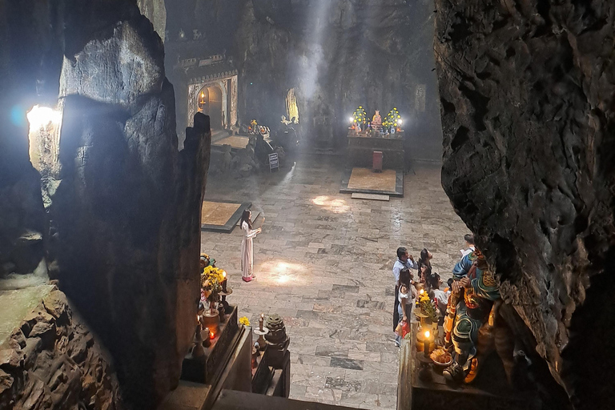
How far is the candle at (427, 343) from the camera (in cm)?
774.6
